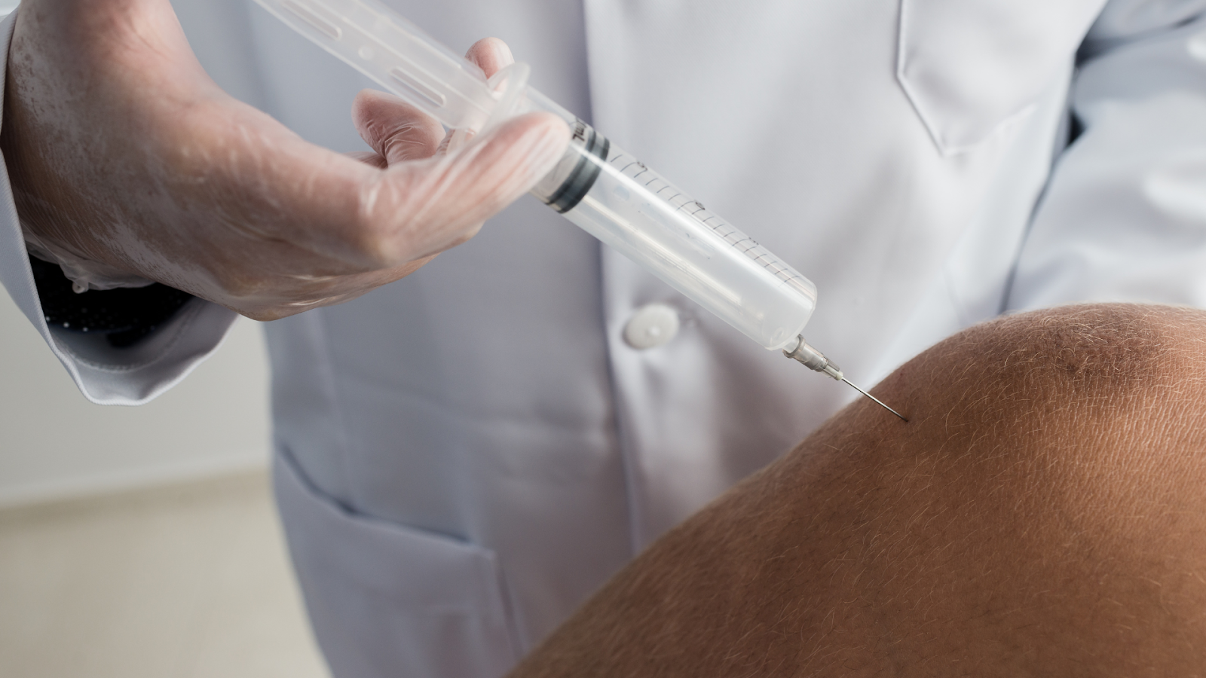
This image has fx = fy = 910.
- the needle at [827, 368] longest visible dimension: 0.04 m
- width across the clear syringe barrel at [677, 239]: 0.02 m
- the clear syringe barrel at [677, 239] z distance from camera: 0.22 m
